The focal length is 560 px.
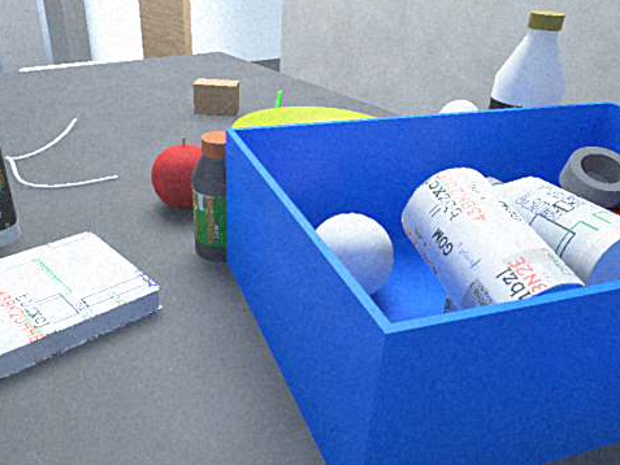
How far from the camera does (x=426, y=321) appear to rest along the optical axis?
0.229m

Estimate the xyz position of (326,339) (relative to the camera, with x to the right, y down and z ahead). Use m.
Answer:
(0.009, 0.054, 0.281)

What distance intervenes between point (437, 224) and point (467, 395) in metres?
0.137

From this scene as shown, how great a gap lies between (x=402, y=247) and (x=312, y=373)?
0.789 ft

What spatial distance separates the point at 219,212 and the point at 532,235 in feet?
0.791

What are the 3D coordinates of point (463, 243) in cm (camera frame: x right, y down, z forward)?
(9.4, 0.7, 35.0)

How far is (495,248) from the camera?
0.336 meters

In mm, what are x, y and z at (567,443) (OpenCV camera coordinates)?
(144, 118, 316)

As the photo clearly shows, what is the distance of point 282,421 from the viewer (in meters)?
0.330

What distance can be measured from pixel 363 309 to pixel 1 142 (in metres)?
0.654

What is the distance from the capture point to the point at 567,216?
0.400 meters

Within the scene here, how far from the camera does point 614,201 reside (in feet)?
1.440

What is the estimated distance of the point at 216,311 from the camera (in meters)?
0.422

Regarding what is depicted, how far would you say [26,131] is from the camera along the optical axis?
0.751 metres

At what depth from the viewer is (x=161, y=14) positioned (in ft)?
7.286

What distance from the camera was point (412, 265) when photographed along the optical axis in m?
0.496
